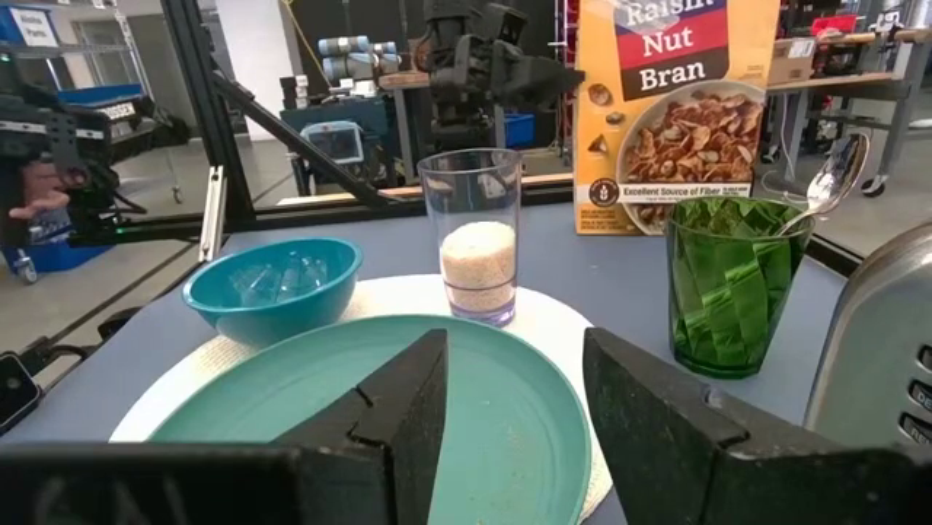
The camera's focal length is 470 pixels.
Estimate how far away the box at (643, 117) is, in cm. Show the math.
Real span ≈ 19.8 cm
Opposite edges: (577, 117), (760, 117)
Apparent span = 760 - 577 = 183 px
Depth = focal length * real span / apparent span = 470 * 19.8 / 183 = 50.9 cm
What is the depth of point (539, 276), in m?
0.507
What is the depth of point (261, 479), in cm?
3.4
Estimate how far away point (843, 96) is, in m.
2.990
